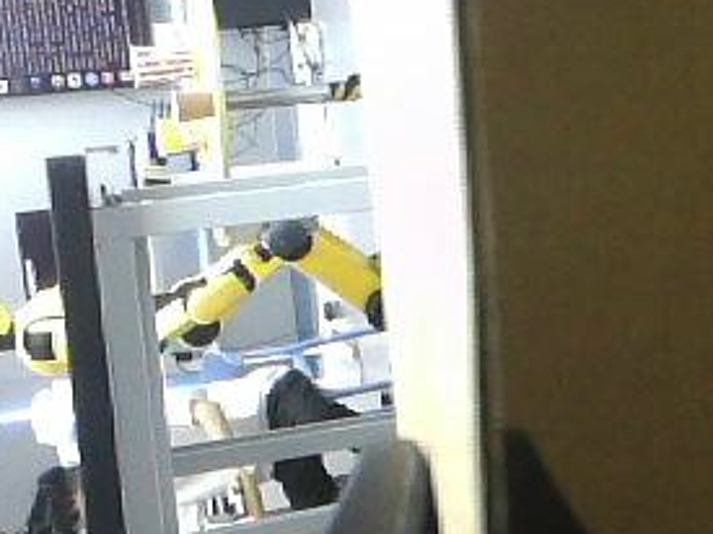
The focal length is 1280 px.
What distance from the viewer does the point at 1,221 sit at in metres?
5.58

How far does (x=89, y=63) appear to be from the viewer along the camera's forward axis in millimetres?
5556

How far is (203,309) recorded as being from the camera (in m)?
3.58

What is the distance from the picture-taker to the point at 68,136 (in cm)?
559.6

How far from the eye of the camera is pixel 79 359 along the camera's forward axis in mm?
1843

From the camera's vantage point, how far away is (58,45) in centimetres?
552.4

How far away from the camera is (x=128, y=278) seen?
187.7 centimetres

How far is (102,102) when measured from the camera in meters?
5.61
